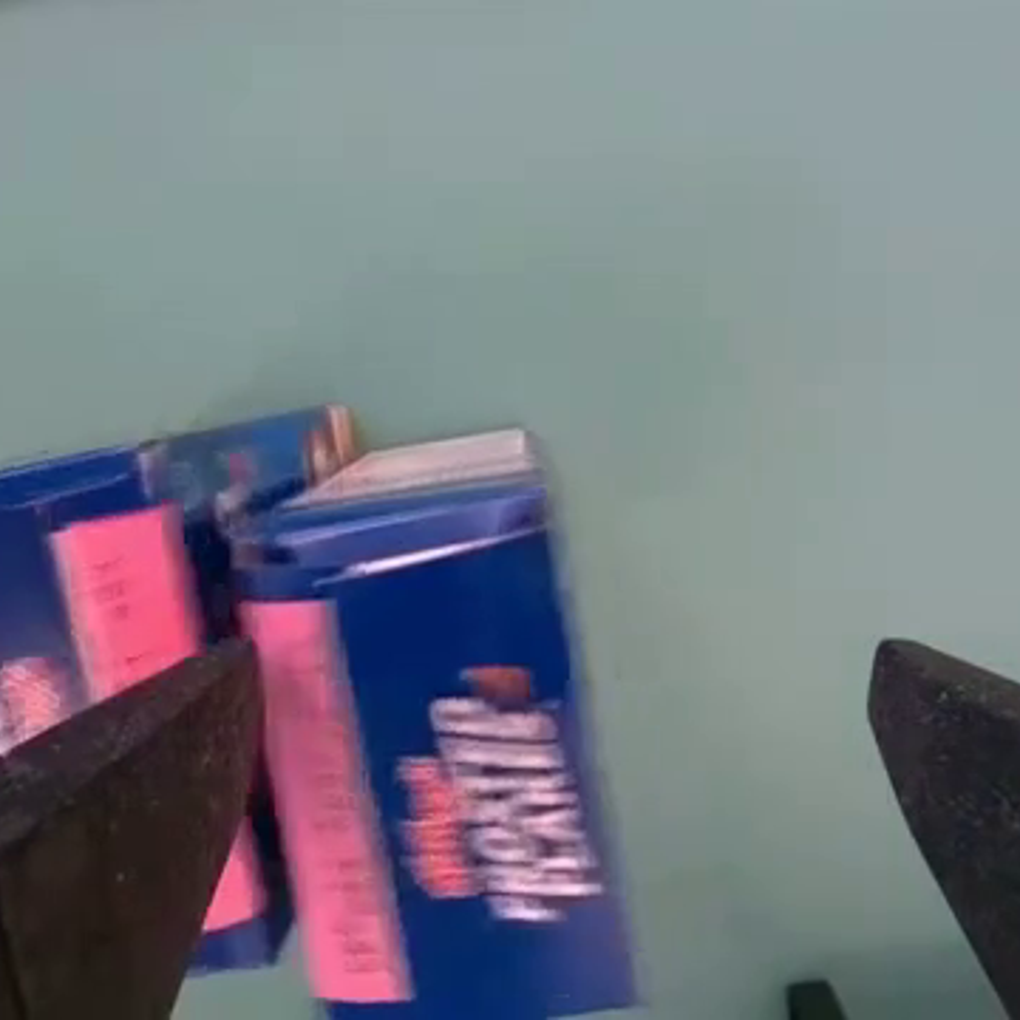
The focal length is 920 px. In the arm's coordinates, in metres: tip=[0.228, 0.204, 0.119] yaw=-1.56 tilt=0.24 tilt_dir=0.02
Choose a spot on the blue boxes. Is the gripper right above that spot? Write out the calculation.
Blue boxes: at (451, 738)
Where the gripper would land: (569, 669)
Error right in the picture ≈ -0.014 m
Error up in the picture ≈ -0.009 m
Picture right, in the arm's axes = (cos(yaw), sin(yaw)) = (cos(-1.56), sin(-1.56)) = (0.011, -1.000)
Picture up, in the arm's axes = (-sin(yaw), cos(yaw)) = (1.000, 0.011)
Move = error right × picture right + error up × picture up = -0.014 × (0.011, -1.000) + (-0.009) × (1.000, 0.011) = (-0.009, 0.014) m
New position = tip + move = (0.228, 0.204) + (-0.009, 0.014) = (0.219, 0.218) m
Distance to move = √((-0.009)² + 0.014²) = 0.017 m
Lined up (within 0.02 m)? 0.017 < 0.02, so yes
